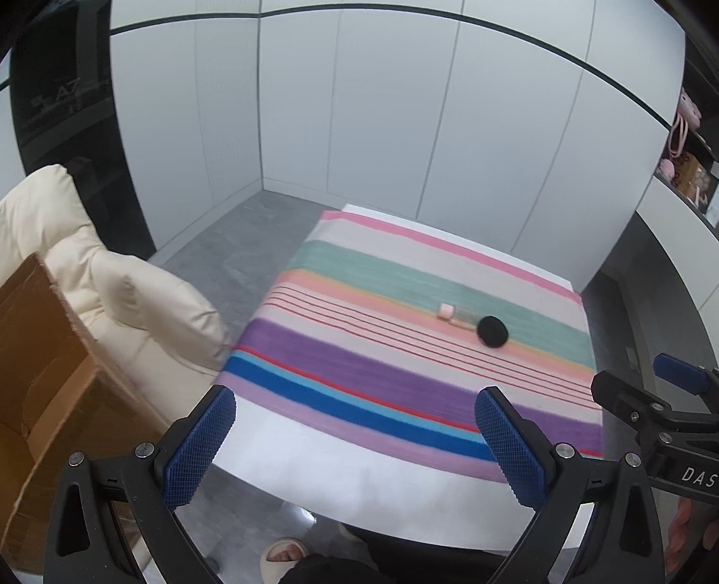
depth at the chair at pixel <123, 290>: 32.8 cm.
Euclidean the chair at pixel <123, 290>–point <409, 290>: 45.6 cm.
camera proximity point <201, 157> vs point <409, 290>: Point <409, 290>.
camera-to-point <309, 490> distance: 24.1 cm.
